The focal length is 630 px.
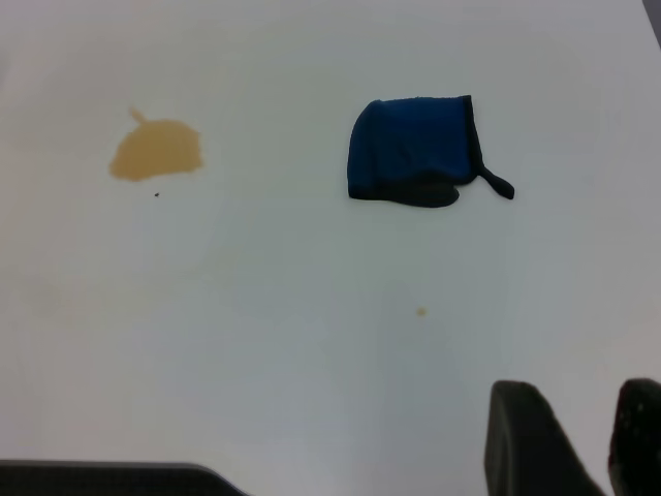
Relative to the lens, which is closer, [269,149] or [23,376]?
[23,376]

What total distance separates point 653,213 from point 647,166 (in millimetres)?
53

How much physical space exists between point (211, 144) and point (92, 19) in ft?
0.789

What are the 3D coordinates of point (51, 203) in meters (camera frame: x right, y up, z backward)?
(-0.252, 0.046, -0.583)

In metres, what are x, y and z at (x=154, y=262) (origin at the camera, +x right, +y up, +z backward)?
(-0.148, -0.008, -0.546)

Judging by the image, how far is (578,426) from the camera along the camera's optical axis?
464 mm

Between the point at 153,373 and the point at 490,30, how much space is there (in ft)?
1.649

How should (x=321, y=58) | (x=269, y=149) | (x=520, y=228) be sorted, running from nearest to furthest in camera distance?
(x=520, y=228) → (x=269, y=149) → (x=321, y=58)

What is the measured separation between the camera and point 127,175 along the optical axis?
59.8 cm

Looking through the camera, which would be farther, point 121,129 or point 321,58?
point 321,58

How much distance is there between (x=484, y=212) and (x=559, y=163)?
93 millimetres

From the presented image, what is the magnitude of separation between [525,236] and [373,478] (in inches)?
9.75

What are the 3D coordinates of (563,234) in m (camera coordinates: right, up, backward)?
(0.208, 0.017, -0.552)

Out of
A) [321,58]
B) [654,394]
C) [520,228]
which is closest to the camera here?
[654,394]

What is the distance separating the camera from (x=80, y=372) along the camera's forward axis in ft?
1.626

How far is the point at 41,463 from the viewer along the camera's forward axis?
0.463 meters

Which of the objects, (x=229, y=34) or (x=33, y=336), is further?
(x=229, y=34)

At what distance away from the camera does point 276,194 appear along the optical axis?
0.582m

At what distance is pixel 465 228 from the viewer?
1.828ft

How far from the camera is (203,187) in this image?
58.9 centimetres

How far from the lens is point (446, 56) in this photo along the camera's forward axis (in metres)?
0.673

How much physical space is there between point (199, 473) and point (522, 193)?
36.4cm

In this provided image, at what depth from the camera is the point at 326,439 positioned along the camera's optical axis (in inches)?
18.24
